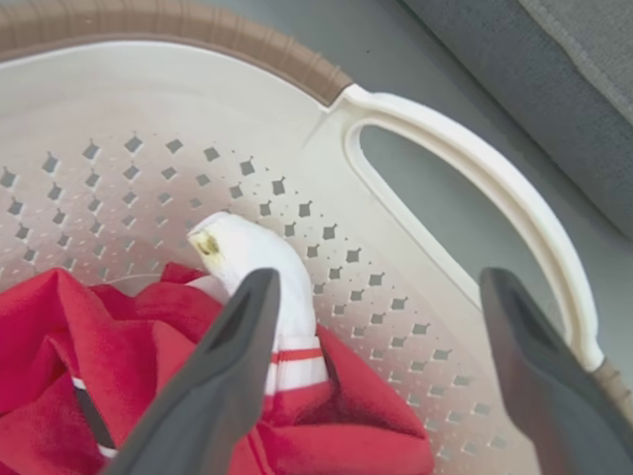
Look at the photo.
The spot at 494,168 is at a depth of 14 centimetres.
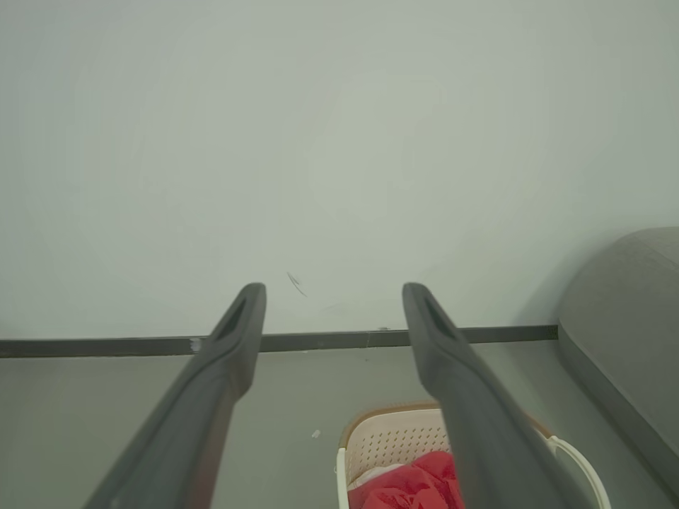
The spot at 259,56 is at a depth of 44 centimetres.
